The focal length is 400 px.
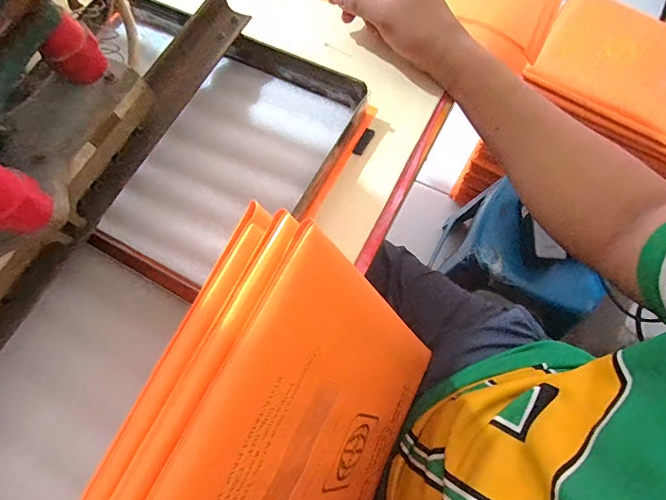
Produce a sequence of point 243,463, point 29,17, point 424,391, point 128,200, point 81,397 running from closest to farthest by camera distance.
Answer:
point 243,463 < point 29,17 < point 81,397 < point 128,200 < point 424,391

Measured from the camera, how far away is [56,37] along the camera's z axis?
276 millimetres

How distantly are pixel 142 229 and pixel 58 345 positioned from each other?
0.125 metres

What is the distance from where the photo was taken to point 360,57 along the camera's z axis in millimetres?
447

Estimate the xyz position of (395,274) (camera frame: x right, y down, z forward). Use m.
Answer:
(0.079, 0.031, 0.515)

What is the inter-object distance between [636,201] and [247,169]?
360 mm

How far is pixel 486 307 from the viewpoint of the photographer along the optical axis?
1.762 ft

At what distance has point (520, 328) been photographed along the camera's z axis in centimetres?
49.5

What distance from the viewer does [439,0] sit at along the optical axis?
15.57 inches

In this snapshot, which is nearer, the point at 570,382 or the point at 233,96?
the point at 570,382

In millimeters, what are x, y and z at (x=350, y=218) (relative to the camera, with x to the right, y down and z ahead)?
(17, -30, 392)

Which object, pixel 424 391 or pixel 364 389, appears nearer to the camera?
pixel 364 389

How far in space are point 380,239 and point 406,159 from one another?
8.9 centimetres

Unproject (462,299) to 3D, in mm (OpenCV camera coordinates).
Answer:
(171, 65, 531)

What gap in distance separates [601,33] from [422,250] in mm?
731

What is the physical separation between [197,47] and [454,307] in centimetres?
40.9

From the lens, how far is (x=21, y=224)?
25.9cm

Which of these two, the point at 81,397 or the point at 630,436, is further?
the point at 81,397

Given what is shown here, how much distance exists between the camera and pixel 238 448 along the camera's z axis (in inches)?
8.38

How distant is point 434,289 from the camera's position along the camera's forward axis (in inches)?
20.56

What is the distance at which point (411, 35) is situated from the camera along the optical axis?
0.393m

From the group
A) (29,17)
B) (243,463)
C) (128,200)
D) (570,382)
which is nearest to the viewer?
(243,463)

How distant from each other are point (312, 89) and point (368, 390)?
1.012 ft
